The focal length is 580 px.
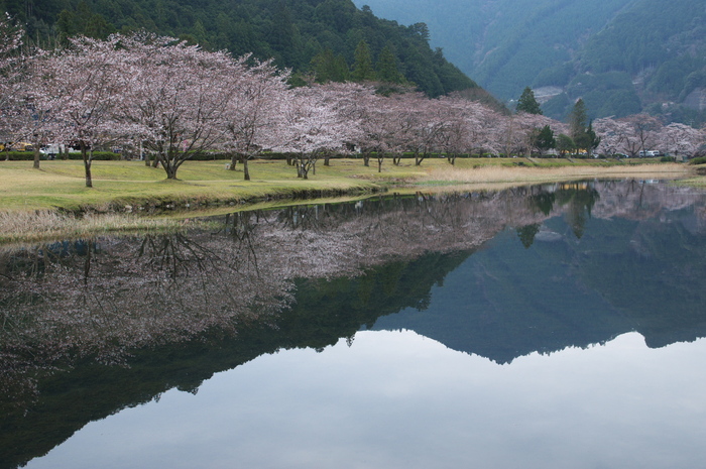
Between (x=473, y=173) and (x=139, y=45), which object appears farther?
(x=473, y=173)

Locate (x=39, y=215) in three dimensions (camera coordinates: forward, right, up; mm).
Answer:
(22172, -11943, 731)

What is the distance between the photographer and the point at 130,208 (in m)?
28.4

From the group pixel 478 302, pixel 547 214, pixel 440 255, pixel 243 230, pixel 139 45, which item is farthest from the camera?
pixel 139 45

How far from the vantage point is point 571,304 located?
13.1m

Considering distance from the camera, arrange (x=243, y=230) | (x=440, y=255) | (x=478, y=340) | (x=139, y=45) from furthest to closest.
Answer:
1. (x=139, y=45)
2. (x=243, y=230)
3. (x=440, y=255)
4. (x=478, y=340)

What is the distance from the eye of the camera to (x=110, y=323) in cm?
1122

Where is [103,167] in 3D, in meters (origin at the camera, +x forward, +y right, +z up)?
(41.66, -17.89, 4.77)

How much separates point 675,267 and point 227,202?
81.2 ft

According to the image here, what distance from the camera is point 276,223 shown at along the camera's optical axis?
27000 mm

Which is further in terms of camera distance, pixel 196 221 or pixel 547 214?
pixel 547 214

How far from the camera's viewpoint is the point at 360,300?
44.2 feet

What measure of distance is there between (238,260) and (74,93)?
60.8 feet

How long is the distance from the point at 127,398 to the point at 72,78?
29.4 m

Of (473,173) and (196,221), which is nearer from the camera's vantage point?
(196,221)

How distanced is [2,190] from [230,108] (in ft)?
53.1

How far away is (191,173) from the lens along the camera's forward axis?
4475 cm

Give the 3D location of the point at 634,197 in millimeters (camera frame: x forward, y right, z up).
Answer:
(41625, 20183, 2672)

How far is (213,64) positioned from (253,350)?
4662 centimetres

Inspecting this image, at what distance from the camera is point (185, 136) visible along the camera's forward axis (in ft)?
131

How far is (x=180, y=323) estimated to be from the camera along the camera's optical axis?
11195 mm

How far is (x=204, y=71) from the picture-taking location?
39.6 metres

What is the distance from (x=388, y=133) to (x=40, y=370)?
2341 inches
